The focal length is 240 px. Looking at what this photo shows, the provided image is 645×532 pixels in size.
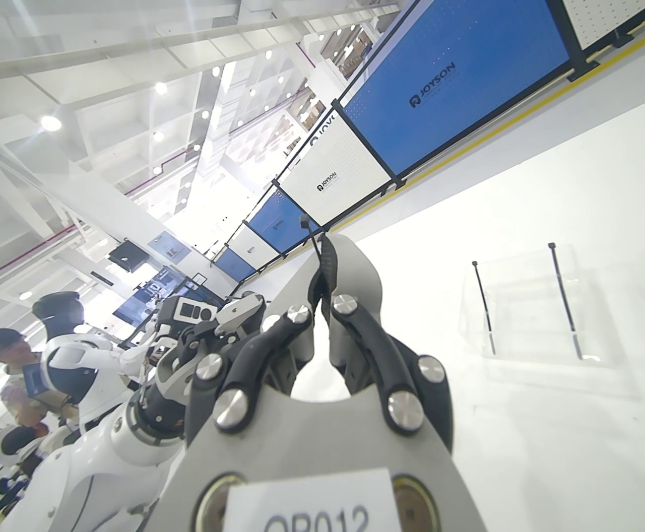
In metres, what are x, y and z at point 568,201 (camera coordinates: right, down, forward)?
(0.305, -0.068, 0.288)

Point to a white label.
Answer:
[318,504]

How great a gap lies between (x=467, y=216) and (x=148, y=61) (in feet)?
24.633

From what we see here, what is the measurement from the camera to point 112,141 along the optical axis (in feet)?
17.697

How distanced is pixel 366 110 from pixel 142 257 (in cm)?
575.8

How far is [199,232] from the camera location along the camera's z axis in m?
6.833

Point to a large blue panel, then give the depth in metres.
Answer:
[433, 100], 1.935 metres

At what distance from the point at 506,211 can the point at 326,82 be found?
818.1cm

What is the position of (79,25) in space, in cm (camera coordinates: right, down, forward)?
(-478.4, -442.0, 421.0)

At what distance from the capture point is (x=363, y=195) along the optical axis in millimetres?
2825

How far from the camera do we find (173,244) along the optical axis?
212.39 inches

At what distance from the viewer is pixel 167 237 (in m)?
5.369

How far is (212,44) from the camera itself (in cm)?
566.2

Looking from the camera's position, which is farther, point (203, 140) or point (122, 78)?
point (203, 140)

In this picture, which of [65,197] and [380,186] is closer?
[380,186]

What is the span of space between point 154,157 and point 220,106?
248.1cm

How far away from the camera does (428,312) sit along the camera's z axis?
32.9cm

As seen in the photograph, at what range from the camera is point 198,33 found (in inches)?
215.34

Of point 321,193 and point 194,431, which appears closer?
point 194,431
